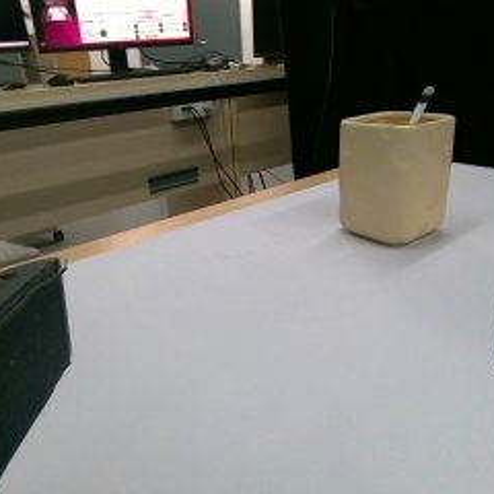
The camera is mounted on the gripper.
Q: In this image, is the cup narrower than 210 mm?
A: yes
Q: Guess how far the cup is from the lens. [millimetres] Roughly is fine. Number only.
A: 373
